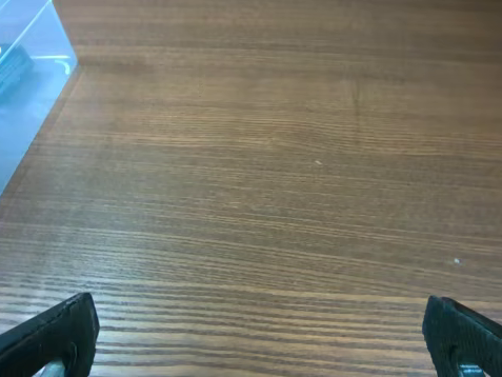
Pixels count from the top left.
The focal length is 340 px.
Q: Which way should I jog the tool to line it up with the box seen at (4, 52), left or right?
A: Left.
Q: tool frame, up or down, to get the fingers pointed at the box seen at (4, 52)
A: Up.
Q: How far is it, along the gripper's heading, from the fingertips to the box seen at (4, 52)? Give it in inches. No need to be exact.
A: 8in.
